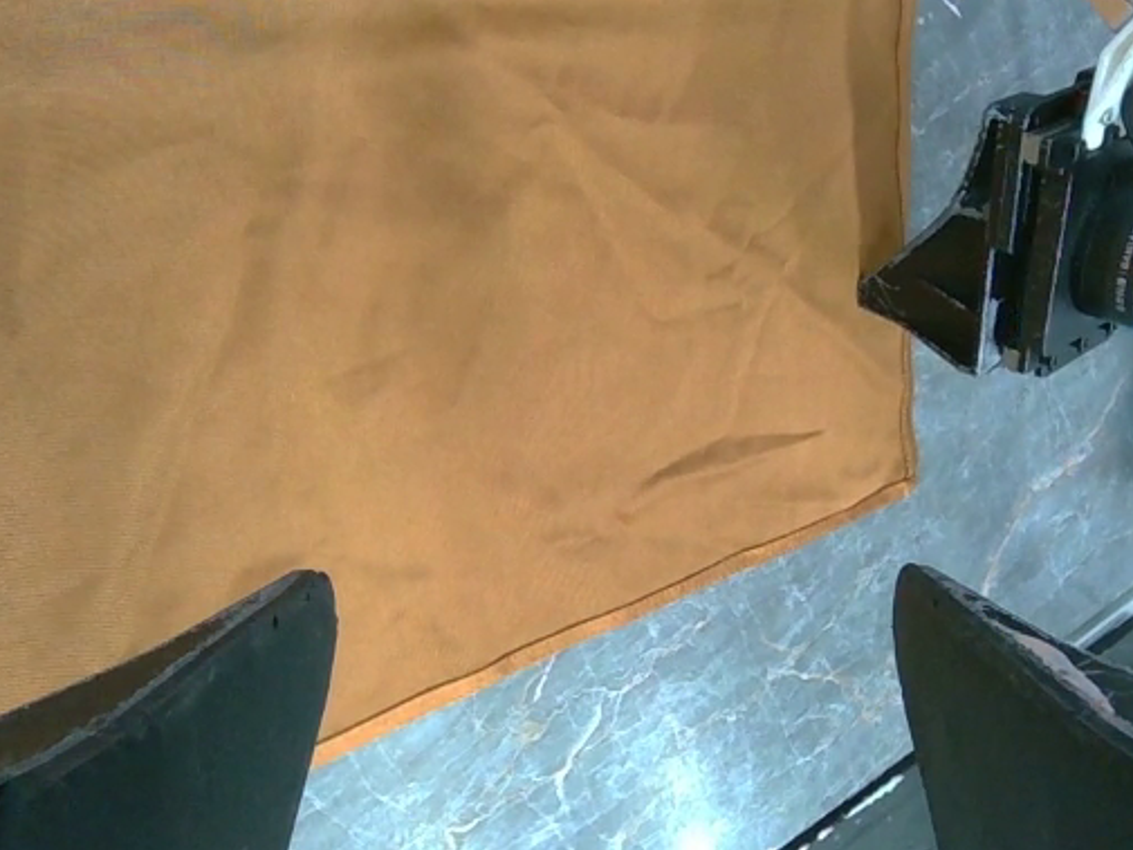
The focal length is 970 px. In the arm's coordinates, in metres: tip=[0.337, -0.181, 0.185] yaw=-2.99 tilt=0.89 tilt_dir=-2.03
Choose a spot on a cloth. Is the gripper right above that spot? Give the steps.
Cloth: pixel (218, 274)
Where the gripper would land: (275, 433)
Gap right in the image ≈ -0.013 m
Gap up in the image ≈ 0.048 m
Image right, in the arm's axes = (cos(yaw), sin(yaw)) = (cos(-2.99), sin(-2.99)) = (-0.989, -0.151)
Image up, in the arm's axes = (-sin(yaw), cos(yaw)) = (0.151, -0.989)
Move = gap right · image right + gap up · image up = -0.013 · (-0.989, -0.151) + 0.048 · (0.151, -0.989) = (0.020, -0.046) m
Goal = tip + move = (0.337, -0.181) + (0.020, -0.046) = (0.357, -0.227) m
Length of the move = √(0.020² + (-0.046)²) = 0.050 m
Lined up (within 0.02 m)? 0.050 ≥ 0.02, so no
